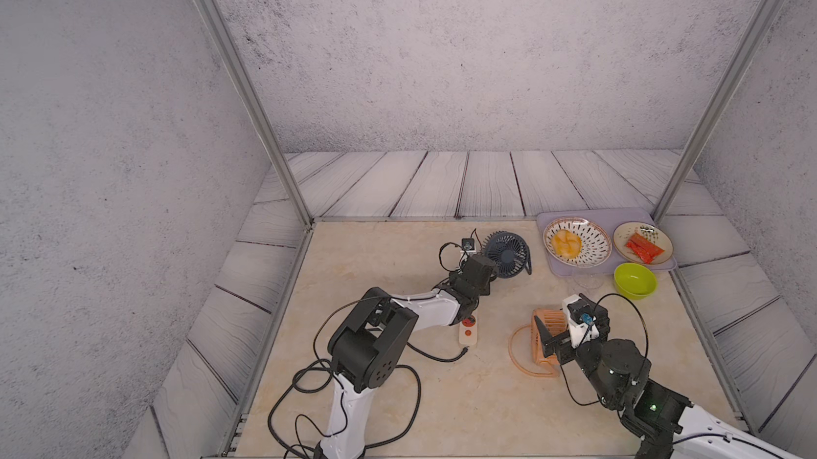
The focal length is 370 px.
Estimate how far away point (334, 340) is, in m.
0.554
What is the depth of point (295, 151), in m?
1.077
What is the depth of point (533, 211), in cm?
125.4
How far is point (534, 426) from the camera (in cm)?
82.0
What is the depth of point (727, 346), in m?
0.949
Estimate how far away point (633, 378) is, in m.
0.545
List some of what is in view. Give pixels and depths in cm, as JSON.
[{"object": "purple tray mat", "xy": [613, 261], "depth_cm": 108.7}, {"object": "green bowl", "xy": [632, 280], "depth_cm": 104.0}, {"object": "plate with red food", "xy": [638, 242], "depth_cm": 113.1}, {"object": "patterned bowl with yellow food", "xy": [578, 242], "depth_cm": 113.2}]
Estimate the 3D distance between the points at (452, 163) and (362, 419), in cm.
74.2
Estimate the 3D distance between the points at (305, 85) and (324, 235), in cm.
46.6
